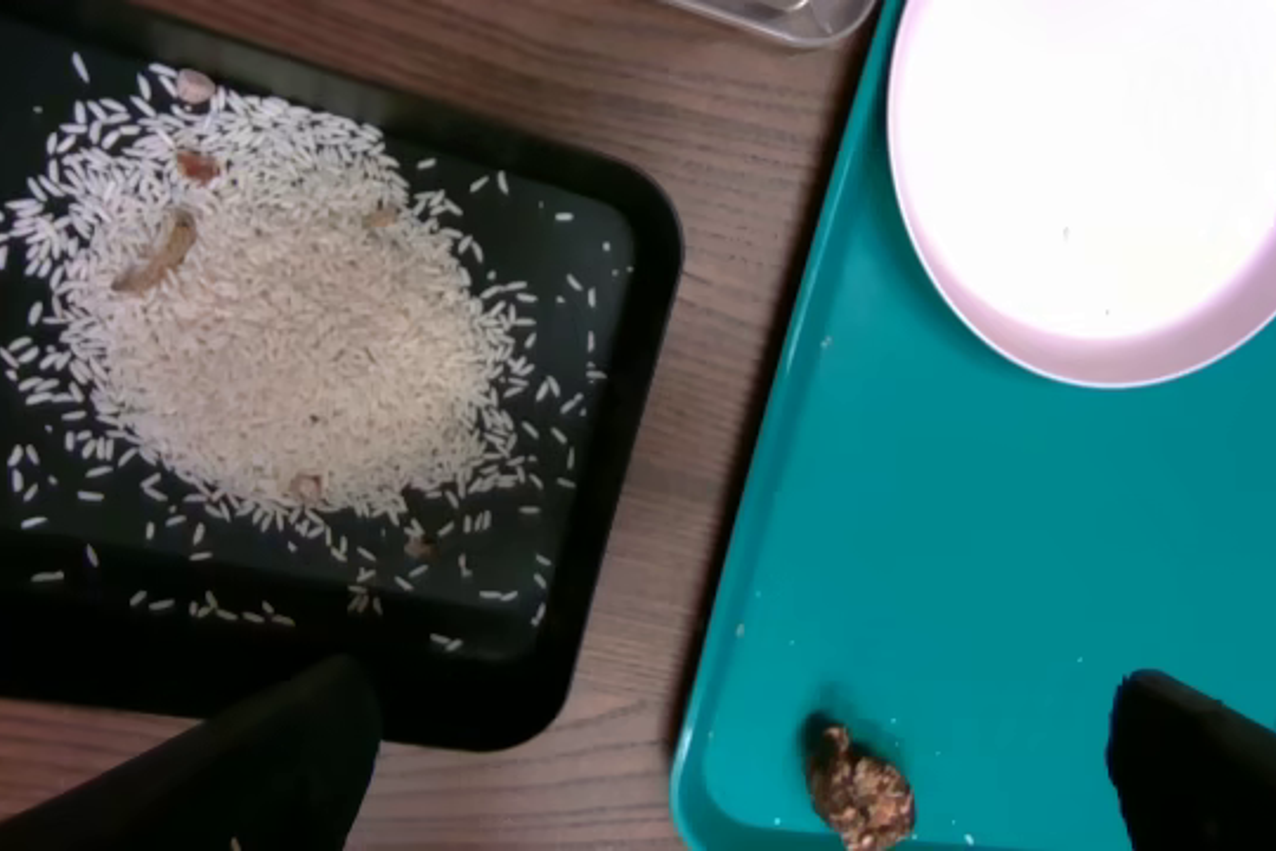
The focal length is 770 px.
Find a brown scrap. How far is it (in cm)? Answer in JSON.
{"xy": [138, 280], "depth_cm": 22.2}
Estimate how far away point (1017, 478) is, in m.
0.302
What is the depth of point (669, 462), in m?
0.275
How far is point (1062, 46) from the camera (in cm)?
26.6
